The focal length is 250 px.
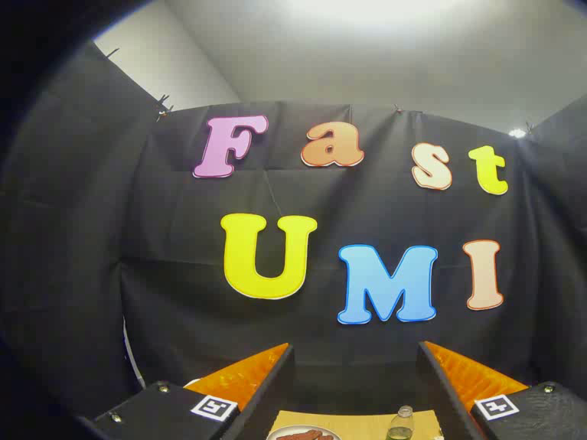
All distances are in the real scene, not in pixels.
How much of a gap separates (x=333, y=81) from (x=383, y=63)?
44.3cm

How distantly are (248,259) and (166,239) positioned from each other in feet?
1.076

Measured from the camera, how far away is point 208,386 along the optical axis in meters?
0.085

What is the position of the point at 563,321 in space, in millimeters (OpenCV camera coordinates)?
(958, 408, 427)

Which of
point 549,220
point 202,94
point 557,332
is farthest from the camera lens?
point 202,94

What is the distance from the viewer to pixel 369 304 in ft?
2.359

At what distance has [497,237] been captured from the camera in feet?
2.421

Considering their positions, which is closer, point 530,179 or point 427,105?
point 530,179

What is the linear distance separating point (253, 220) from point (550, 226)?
1173mm

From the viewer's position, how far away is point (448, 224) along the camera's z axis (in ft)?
2.551

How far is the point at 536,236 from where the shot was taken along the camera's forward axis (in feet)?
2.248

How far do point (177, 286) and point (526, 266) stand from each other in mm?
1340

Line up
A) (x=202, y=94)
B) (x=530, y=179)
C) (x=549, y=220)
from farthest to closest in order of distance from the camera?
(x=202, y=94) → (x=530, y=179) → (x=549, y=220)

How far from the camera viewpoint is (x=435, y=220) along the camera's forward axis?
0.787 m

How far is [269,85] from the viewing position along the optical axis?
1.906 metres

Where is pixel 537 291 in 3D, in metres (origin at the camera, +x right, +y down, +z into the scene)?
(0.978, 0.313, 0.620)

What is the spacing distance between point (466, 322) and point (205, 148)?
4.085ft

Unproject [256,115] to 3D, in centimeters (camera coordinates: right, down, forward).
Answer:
(-18.1, -50.2, 98.0)

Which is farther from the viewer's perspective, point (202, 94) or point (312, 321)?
point (202, 94)

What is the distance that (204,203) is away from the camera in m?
0.856

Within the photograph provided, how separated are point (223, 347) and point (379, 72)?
2.123 m

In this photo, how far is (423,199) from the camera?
32.18 inches

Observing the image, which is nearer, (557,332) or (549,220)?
(557,332)
